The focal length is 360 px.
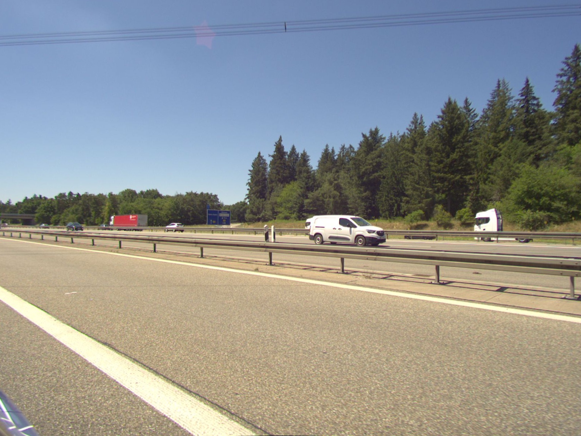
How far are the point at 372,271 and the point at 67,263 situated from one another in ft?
38.6

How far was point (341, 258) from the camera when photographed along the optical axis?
32.2 ft

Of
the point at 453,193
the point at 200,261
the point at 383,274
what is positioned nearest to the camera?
the point at 383,274

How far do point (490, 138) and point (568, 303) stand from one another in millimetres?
83243

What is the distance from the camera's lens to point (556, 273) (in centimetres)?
675

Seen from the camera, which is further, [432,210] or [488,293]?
[432,210]

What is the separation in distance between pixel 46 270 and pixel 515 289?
1421 centimetres

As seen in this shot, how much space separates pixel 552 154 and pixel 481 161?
16.8 meters

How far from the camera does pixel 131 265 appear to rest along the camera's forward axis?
1350cm

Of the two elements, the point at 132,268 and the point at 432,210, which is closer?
the point at 132,268

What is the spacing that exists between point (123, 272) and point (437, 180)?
76.6 metres

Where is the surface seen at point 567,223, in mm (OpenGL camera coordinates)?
(39540, -751, -52668)

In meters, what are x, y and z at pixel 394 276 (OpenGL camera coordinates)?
(3.05, -1.68, -10.72)

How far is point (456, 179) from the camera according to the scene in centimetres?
7818

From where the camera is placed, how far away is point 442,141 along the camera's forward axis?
79591 mm

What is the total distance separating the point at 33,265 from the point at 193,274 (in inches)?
287

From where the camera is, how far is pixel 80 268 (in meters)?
12.8

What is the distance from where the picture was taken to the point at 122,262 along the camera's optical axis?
14.7m

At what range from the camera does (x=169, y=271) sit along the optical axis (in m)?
11.5

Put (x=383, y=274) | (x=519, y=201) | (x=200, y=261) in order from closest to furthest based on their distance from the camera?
(x=383, y=274)
(x=200, y=261)
(x=519, y=201)

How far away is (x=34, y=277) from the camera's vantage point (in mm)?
10513

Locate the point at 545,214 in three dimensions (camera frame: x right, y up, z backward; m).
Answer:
(37.43, 0.45, -54.03)

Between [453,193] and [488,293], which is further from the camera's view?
[453,193]
